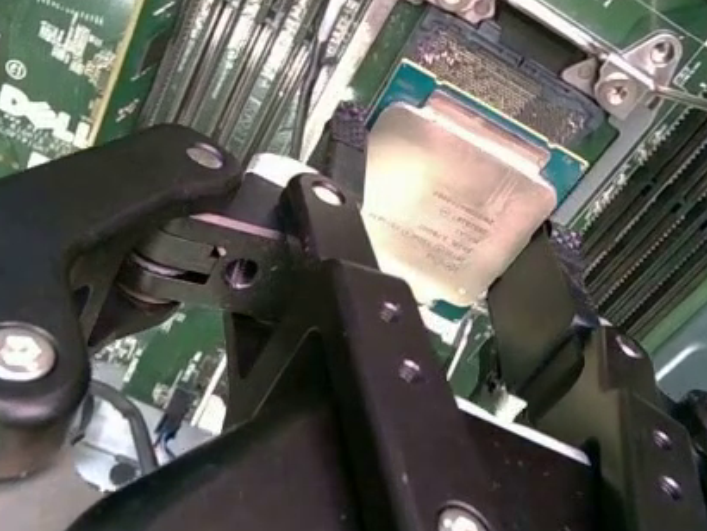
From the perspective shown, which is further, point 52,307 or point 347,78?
point 347,78

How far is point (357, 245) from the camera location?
4.03 inches

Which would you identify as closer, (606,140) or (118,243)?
(118,243)

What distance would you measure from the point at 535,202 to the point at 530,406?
0.04 metres

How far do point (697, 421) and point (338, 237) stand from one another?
66mm

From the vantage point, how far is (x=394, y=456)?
0.217ft

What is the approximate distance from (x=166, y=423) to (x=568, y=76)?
0.17 m

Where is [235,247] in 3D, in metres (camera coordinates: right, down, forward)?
(-0.017, -0.003, 0.103)

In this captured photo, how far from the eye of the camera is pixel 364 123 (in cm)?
15.1

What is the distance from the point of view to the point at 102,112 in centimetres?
14.9

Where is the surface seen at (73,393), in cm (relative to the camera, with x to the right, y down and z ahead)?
(-2.5, 1.2, 6.3)

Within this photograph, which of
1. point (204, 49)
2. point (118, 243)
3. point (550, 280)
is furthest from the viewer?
point (204, 49)

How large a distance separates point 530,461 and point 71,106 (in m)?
0.15

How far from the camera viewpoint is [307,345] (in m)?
0.09

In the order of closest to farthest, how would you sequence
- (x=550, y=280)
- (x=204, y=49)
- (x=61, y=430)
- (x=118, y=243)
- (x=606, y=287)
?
(x=61, y=430) → (x=118, y=243) → (x=550, y=280) → (x=204, y=49) → (x=606, y=287)

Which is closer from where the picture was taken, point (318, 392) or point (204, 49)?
point (318, 392)

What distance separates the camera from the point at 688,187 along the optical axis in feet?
0.57

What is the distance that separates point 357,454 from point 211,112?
129mm

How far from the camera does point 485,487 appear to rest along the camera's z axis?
6.9 centimetres

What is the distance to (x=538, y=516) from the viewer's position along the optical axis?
79 mm

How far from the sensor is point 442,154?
0.14m

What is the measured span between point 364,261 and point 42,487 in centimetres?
5.1

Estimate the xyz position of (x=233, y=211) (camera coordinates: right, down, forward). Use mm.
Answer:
(-18, -8, 106)
